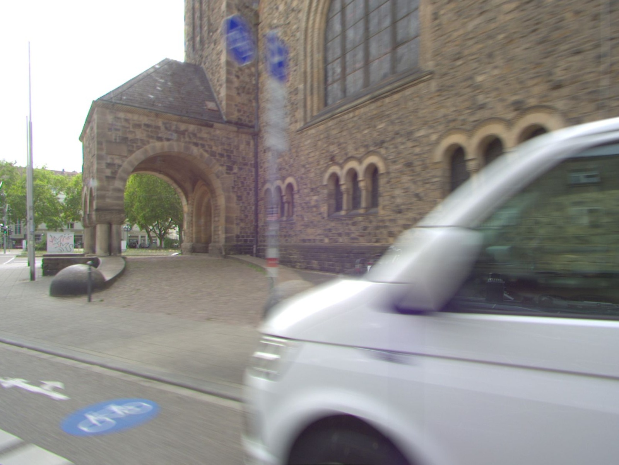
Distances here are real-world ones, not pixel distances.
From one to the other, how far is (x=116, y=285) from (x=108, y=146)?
24.2 ft

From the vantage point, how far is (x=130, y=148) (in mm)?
16544

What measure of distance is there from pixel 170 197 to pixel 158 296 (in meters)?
59.1

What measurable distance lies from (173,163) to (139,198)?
4922 cm

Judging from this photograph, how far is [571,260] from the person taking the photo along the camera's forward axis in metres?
1.23

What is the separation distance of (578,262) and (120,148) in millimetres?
17792

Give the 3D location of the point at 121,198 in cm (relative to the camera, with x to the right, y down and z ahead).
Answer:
(-786, -136, 1634)

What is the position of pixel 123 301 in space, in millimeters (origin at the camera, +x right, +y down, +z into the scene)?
(-4367, 1571, 9136)

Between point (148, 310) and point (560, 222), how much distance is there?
8.29m

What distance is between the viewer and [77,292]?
10103mm

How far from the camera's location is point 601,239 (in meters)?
1.24

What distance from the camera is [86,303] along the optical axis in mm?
9002

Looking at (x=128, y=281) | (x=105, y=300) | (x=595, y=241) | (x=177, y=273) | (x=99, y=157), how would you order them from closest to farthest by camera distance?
(x=595, y=241) → (x=105, y=300) → (x=128, y=281) → (x=177, y=273) → (x=99, y=157)

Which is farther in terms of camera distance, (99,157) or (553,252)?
(99,157)

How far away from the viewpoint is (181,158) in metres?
19.7

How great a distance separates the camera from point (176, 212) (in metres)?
79.7

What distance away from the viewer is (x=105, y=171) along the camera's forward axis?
16052mm

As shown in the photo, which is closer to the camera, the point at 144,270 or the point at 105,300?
the point at 105,300

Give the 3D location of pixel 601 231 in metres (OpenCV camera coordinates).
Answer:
(0.97, 0.00, 1.22)

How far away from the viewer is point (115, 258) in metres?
15.3

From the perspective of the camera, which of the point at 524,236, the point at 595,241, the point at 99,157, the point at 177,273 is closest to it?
the point at 595,241

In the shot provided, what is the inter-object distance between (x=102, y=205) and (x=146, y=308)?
9348 millimetres

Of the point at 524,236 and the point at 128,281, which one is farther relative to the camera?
the point at 128,281
